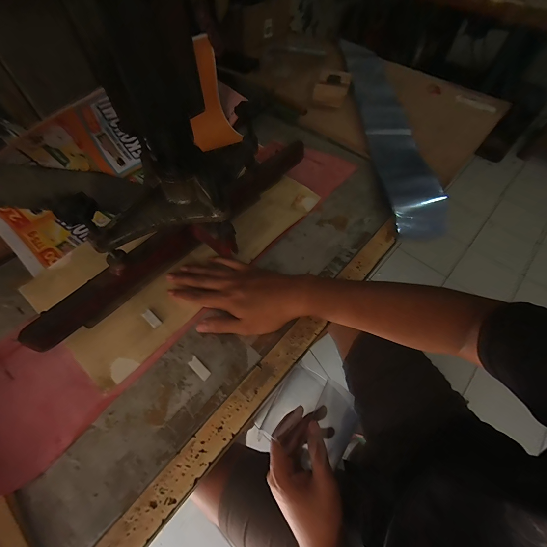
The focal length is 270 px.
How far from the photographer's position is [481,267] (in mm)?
1697

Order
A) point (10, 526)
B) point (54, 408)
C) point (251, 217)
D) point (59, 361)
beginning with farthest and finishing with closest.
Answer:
point (251, 217) → point (59, 361) → point (54, 408) → point (10, 526)

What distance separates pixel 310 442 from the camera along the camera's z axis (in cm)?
33.8

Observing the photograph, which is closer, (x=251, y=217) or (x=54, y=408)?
(x=54, y=408)

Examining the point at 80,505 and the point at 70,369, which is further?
the point at 70,369

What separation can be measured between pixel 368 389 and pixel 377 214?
340mm

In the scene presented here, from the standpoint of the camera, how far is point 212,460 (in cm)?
29.9

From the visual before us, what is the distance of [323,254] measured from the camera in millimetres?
449

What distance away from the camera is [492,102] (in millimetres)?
724

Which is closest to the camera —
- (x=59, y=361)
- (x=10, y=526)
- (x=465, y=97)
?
(x=10, y=526)

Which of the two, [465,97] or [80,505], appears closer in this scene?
[80,505]

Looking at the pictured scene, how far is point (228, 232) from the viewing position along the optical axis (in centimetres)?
36.9

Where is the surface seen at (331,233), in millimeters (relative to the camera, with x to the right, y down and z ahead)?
(100, -69, 471)

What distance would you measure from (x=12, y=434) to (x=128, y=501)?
0.491 ft

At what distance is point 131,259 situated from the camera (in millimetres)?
349

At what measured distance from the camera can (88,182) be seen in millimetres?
336

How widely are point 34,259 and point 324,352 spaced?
0.88m

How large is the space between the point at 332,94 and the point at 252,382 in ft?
2.22

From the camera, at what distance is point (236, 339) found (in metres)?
0.37

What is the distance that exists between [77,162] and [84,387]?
0.38 metres

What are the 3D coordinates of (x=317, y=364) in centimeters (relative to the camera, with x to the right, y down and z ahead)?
(16.5, 33.9, 102.2)

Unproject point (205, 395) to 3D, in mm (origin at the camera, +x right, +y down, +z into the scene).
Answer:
(-81, 147, 331)

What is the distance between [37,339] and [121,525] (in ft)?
0.70
